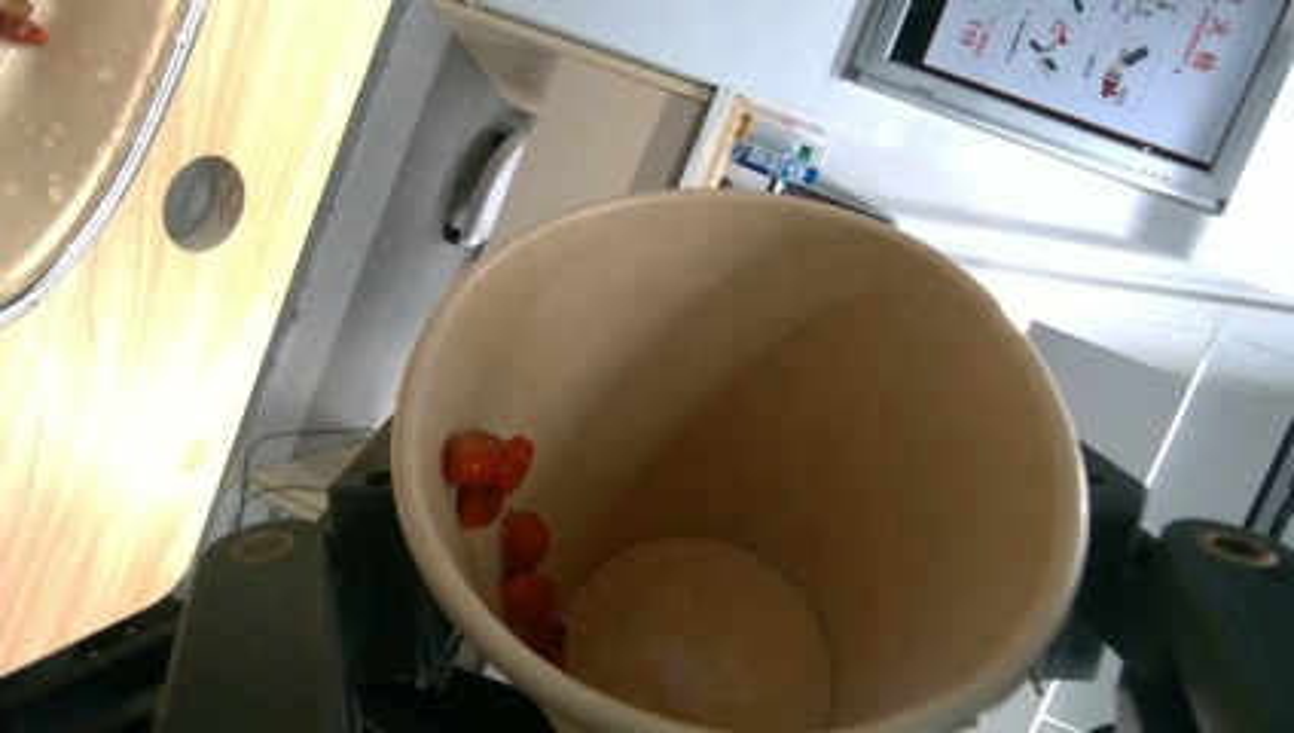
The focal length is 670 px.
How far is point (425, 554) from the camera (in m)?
0.061
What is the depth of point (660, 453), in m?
0.140
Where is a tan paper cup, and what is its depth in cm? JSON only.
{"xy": [773, 389], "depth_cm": 12.3}
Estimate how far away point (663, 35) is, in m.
1.392
